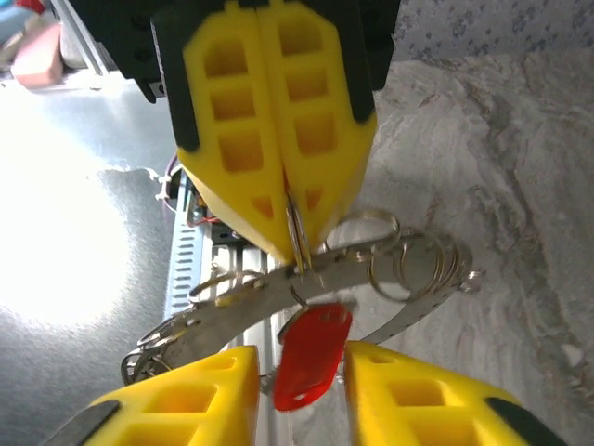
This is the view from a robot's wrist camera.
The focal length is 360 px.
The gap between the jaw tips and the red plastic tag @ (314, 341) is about 0.4 inches.
